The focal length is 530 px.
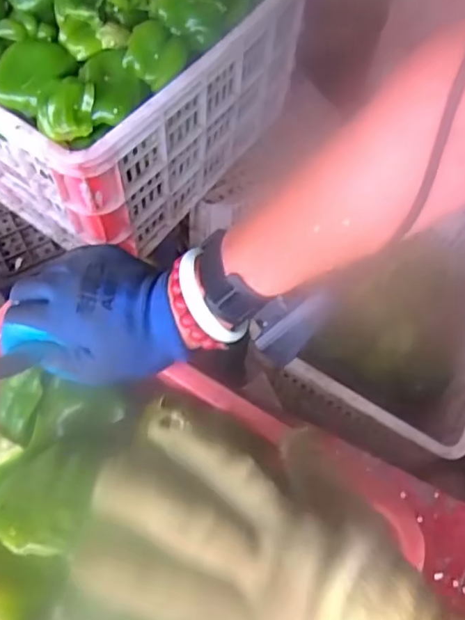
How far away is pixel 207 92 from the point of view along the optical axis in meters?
0.690

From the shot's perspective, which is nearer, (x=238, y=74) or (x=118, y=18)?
(x=118, y=18)

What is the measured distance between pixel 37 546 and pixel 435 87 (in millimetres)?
326

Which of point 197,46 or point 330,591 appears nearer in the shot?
point 330,591

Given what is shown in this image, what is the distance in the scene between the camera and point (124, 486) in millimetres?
271

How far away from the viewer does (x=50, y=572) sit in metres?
0.330

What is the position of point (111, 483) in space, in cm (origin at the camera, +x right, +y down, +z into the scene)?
(-6.1, 8.7, 27.0)

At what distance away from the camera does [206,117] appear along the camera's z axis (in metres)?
0.738

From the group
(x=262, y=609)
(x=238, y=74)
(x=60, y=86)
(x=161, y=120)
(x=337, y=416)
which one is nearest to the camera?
(x=262, y=609)

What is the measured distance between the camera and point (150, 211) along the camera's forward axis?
30.58 inches

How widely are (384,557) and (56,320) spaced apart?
243mm

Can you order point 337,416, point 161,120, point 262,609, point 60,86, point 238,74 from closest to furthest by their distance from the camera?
point 262,609, point 60,86, point 161,120, point 238,74, point 337,416

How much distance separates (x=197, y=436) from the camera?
296mm

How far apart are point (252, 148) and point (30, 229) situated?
0.409 metres

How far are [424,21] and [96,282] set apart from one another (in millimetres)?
1586

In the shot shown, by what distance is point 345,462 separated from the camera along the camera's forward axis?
2.204 ft

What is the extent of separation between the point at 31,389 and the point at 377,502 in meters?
0.450

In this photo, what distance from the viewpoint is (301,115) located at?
974 millimetres

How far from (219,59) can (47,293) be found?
1.439ft

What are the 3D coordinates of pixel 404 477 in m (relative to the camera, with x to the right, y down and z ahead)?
(0.207, 0.200, 0.658)

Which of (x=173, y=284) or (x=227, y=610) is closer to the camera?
(x=227, y=610)

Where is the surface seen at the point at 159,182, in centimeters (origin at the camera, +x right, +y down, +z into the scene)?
(-10.6, -18.3, 75.4)

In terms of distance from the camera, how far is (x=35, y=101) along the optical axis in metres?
0.601
